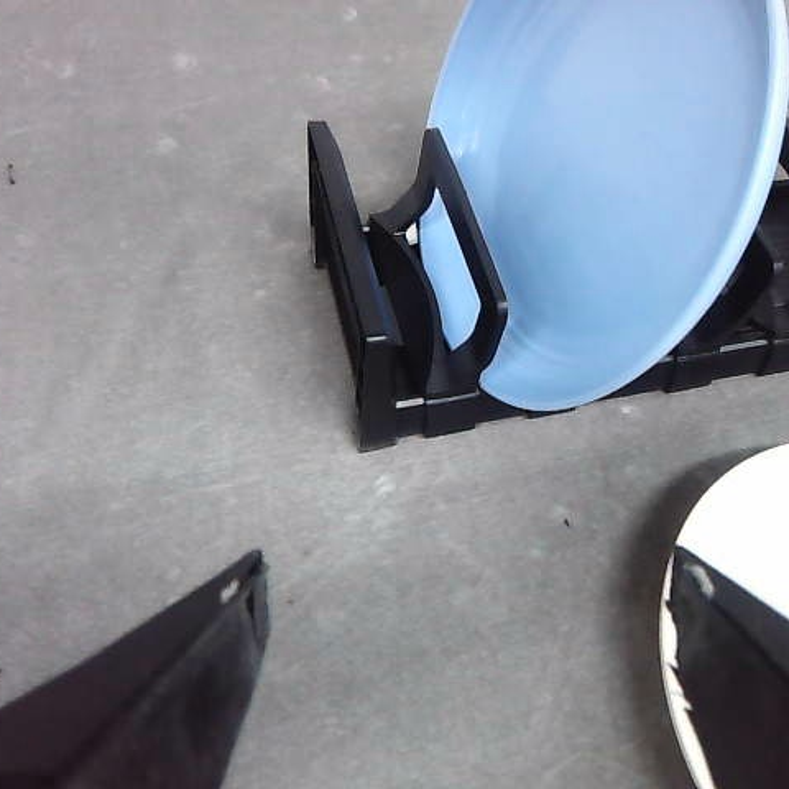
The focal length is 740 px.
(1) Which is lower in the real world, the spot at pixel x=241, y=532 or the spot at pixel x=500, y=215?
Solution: The spot at pixel x=241, y=532
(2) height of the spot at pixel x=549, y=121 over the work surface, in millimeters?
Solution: 85 millimeters
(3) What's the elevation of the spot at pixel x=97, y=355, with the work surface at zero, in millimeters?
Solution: 0 millimeters
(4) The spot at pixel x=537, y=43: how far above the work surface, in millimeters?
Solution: 102 millimeters
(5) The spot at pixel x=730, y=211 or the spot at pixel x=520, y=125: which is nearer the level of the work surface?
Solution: The spot at pixel x=520, y=125
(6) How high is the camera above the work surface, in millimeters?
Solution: 293 millimeters
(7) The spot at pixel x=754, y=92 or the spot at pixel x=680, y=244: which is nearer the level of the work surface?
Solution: The spot at pixel x=680, y=244
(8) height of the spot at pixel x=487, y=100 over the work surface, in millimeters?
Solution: 71 millimeters
